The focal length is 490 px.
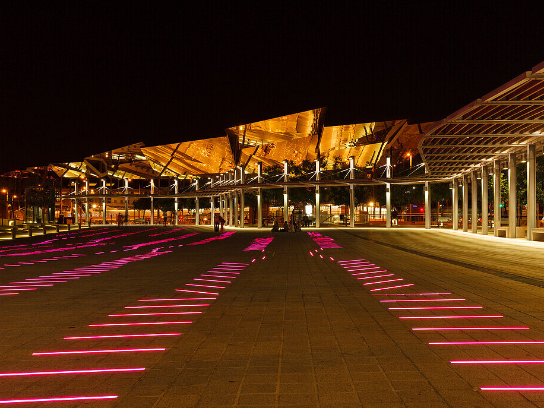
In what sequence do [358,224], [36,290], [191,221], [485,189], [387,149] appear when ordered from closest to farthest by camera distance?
[36,290] → [485,189] → [358,224] → [387,149] → [191,221]

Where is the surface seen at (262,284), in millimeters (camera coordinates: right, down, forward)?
(-191, 1688, 10339)

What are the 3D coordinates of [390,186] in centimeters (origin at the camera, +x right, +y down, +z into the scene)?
(1230, -185, 5089)

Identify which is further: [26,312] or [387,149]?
[387,149]

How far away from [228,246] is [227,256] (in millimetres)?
5376

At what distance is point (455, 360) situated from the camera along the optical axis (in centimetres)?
472

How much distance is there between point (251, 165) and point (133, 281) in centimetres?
5469

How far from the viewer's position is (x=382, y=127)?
6575 centimetres

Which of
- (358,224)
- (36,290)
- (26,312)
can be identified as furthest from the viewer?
(358,224)

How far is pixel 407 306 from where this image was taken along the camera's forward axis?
7722 millimetres

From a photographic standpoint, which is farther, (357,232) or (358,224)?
(358,224)

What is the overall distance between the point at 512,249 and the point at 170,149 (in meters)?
59.9

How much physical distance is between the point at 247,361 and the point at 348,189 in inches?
1992

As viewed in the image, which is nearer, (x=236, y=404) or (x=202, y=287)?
(x=236, y=404)

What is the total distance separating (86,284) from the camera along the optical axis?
10.8m

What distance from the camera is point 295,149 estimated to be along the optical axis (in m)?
64.3

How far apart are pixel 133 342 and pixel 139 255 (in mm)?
13337

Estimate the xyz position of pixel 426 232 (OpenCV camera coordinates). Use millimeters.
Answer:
(11528, 2123, 36487)

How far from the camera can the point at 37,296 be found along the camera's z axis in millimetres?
9179

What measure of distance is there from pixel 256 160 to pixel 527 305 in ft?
191

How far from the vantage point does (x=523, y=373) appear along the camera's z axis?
169 inches

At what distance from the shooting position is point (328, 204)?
233 ft

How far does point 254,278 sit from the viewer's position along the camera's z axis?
11.5m
